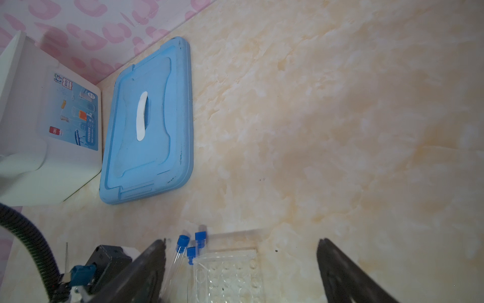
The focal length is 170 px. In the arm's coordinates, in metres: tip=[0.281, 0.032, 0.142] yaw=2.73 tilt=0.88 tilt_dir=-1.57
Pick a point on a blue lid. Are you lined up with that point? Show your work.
Blue lid: pixel (148, 150)
Where the gripper would land if it went straight down: (285, 227)
Gap right in the picture ~ -0.251 m
Gap up in the picture ~ 0.125 m
Picture right, in the arm's axes = (cos(yaw), sin(yaw)) = (cos(2.73), sin(2.73)) = (-0.916, 0.400)
Picture up, in the arm's axes = (-sin(yaw), cos(yaw)) = (-0.400, -0.916)
Move = gap right * picture right + gap up * picture up = -0.251 * (-0.916, 0.400) + 0.125 * (-0.400, -0.916) = (0.180, -0.215) m
New position = tip + move = (0.281, 0.032) + (0.180, -0.215) = (0.461, -0.183) m
Distance to move = sqrt(0.180**2 + (-0.215)**2) = 0.280 m
Lined up (within 0.02 m)? 0.280 >= 0.02, so no
